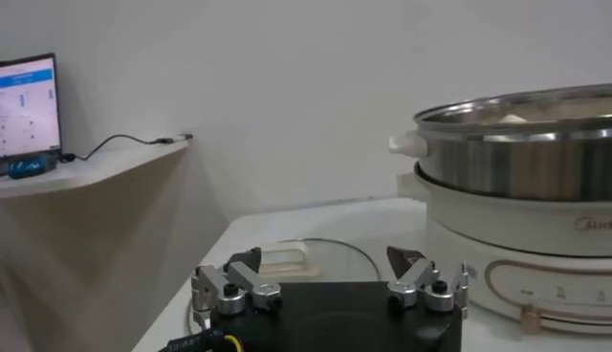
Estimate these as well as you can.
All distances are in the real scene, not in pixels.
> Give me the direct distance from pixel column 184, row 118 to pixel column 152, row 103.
approximately 0.084 m
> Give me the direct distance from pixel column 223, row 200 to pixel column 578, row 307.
approximately 0.695 m
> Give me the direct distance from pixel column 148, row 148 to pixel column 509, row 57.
approximately 0.781 m
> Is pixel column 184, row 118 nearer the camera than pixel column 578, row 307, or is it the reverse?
pixel column 578, row 307
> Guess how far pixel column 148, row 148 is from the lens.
approximately 0.663 m
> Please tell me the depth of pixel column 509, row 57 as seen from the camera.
approximately 0.648 m
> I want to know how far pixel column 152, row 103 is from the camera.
approximately 0.750 m
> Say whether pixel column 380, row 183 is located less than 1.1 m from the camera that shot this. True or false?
true
